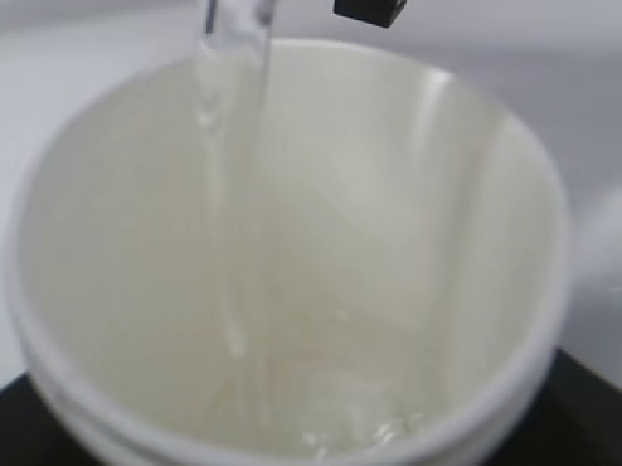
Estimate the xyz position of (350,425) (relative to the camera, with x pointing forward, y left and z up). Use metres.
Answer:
(0.147, -0.009, -0.044)

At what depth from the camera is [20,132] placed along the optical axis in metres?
0.285

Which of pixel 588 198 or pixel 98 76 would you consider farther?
pixel 98 76

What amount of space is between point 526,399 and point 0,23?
1.330 ft

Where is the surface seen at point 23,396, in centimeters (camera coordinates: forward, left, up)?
(8.1, 3.7, -2.1)

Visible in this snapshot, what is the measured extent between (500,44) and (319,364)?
0.197 metres

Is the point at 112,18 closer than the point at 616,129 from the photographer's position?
No

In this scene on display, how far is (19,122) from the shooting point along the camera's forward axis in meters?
0.291

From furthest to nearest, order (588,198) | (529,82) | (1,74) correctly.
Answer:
(1,74), (529,82), (588,198)

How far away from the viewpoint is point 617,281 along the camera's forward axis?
0.181m

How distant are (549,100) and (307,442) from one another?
0.175 m

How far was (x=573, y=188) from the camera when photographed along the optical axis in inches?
8.30

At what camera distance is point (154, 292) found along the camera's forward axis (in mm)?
115

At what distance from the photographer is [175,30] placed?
343 millimetres

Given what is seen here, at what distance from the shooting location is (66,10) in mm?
385

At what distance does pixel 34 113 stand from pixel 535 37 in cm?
24.2

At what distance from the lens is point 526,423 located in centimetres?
8.2

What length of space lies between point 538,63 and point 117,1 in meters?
0.261

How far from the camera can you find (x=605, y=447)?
0.069 metres

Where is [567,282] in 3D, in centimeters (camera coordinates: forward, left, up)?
(17.1, -7.0, -1.3)

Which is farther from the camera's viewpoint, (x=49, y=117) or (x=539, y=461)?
(x=49, y=117)

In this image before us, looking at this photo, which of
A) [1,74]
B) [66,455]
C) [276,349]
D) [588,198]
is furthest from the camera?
[1,74]
